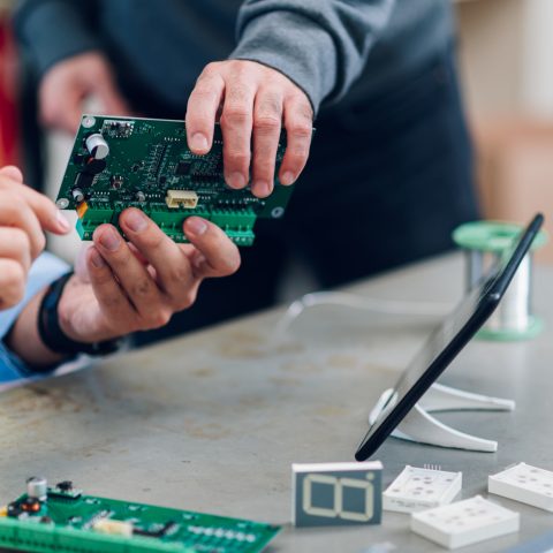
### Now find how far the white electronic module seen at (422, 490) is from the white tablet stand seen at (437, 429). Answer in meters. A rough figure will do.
0.09 m.

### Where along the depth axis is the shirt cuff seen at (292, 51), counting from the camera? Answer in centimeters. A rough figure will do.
112 cm.

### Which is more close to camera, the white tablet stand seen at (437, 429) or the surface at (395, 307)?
The white tablet stand seen at (437, 429).

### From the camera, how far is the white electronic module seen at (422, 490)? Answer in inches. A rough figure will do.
38 in.

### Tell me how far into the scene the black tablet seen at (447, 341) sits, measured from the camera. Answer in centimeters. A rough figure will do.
100 cm.

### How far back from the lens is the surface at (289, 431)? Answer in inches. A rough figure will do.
43 in.

